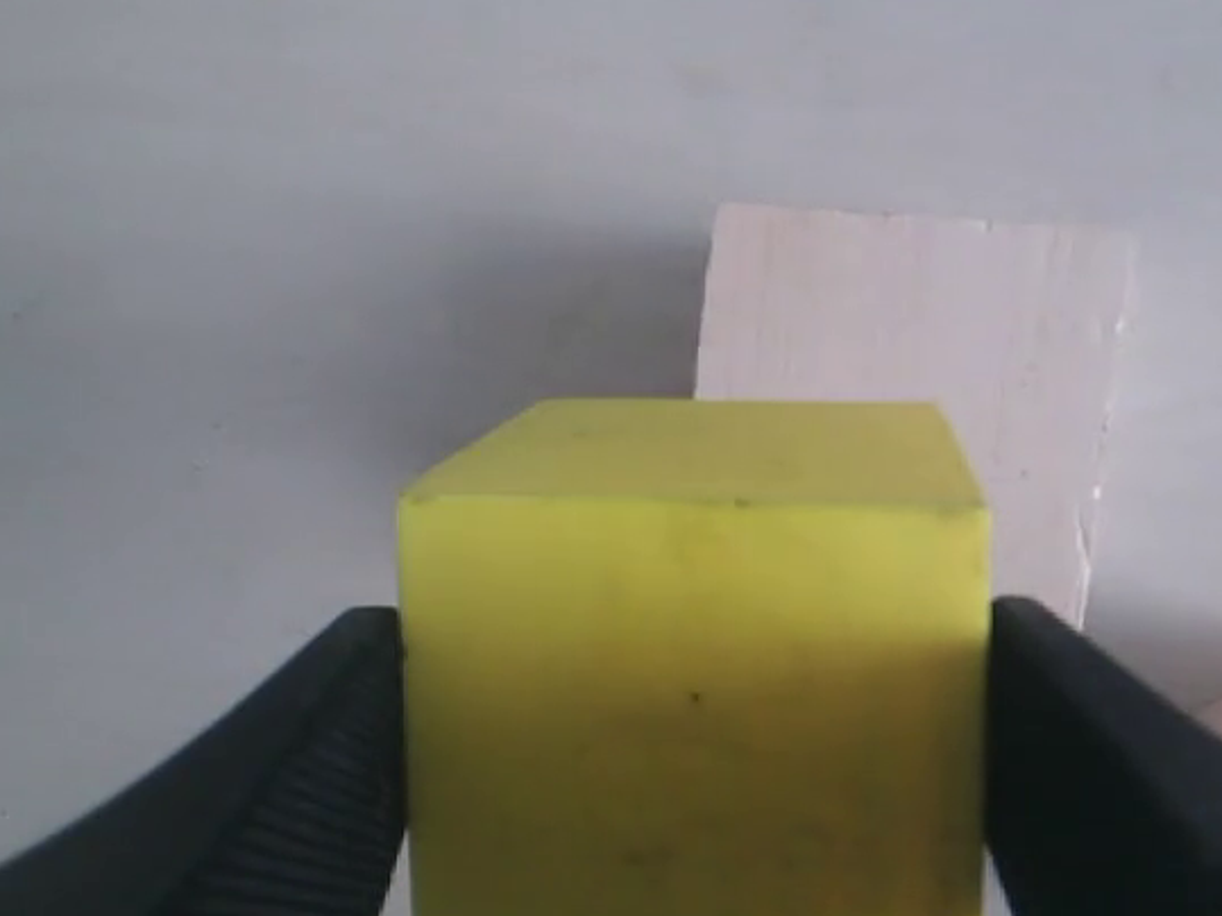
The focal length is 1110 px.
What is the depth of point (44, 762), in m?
0.40
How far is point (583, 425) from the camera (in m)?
0.14
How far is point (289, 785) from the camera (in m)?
0.08
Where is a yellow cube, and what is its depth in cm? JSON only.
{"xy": [697, 622], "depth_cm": 10.1}
